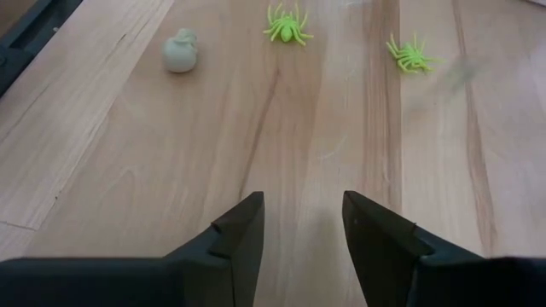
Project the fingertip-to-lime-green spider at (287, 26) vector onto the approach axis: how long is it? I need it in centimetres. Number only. 8.4
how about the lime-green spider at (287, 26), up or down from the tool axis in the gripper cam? up
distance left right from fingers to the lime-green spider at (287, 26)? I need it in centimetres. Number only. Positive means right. -0.3
